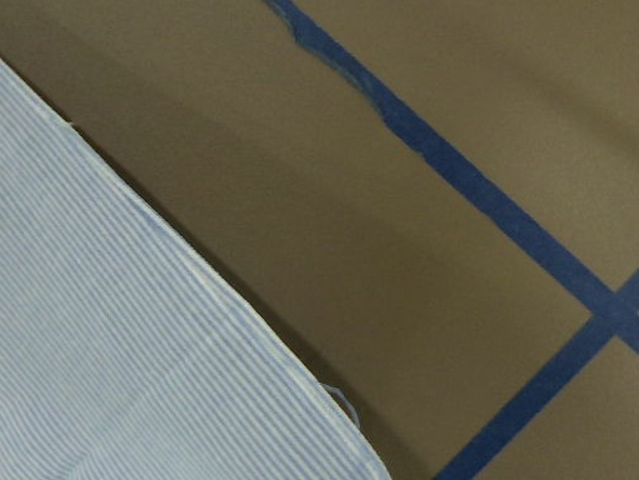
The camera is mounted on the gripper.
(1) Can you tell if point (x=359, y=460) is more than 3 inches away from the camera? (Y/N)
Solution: Y
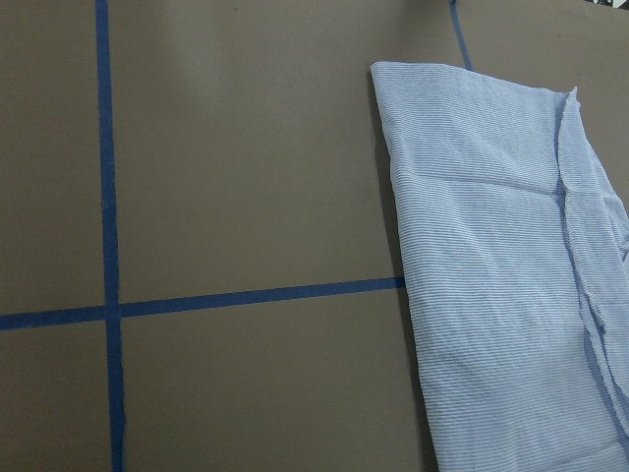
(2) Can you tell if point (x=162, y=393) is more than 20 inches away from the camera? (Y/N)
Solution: N
